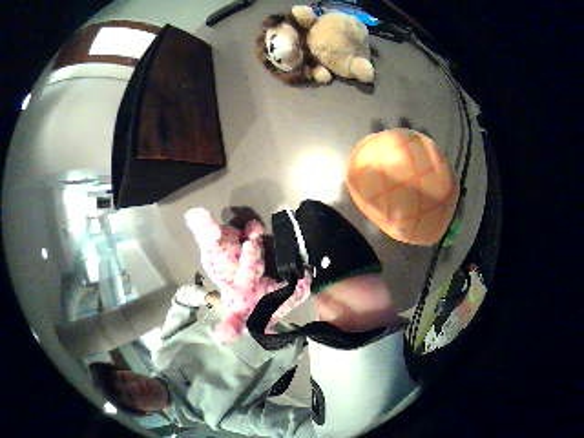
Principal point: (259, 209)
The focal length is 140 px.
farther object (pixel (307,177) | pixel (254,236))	pixel (254,236)
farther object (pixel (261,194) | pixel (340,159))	pixel (261,194)
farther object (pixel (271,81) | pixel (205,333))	pixel (205,333)
